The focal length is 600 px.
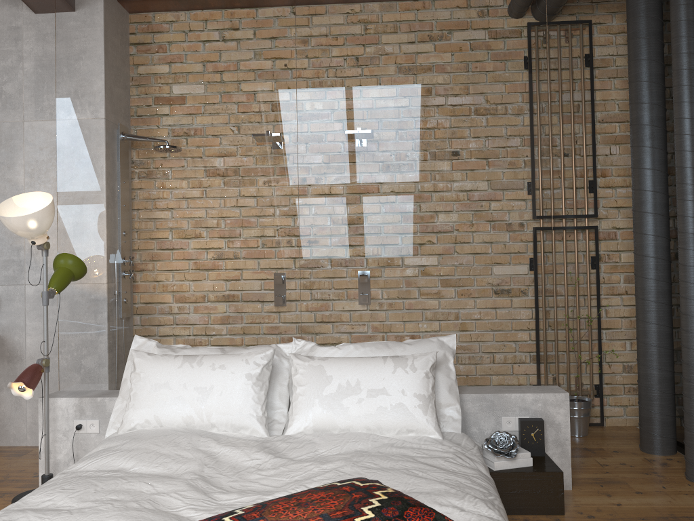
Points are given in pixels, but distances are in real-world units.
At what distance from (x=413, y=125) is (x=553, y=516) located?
2109mm

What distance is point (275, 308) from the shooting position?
3.40m

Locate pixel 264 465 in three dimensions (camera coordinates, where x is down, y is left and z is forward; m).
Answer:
(0.81, 0.33, 2.38)

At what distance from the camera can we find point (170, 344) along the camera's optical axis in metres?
3.43

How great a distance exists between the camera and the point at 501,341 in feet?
10.9

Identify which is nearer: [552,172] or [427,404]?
[427,404]

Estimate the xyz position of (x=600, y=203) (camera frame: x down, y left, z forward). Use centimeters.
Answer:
(-41, -183, 435)

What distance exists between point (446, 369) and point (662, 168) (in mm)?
1908

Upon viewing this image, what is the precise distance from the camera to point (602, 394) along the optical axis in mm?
4227

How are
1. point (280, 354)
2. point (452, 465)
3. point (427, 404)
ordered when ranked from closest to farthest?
point (452, 465)
point (427, 404)
point (280, 354)

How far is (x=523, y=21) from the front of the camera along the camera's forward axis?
11.0ft

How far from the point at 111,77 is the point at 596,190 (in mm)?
3277

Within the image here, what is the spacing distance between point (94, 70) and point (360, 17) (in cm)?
157

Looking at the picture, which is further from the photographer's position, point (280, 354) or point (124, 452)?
point (280, 354)

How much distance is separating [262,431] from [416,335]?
3.42ft

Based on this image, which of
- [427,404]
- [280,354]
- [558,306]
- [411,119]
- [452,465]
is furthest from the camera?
[558,306]

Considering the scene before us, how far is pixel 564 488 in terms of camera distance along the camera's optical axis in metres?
3.08

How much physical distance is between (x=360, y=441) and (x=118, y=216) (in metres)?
1.93

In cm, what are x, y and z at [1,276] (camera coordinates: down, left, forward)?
(11, 238, 415)

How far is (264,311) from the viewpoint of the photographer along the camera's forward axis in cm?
340

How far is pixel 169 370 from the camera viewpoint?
9.39 ft

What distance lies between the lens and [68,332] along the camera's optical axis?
11.4 feet

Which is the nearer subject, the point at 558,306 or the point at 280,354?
the point at 280,354
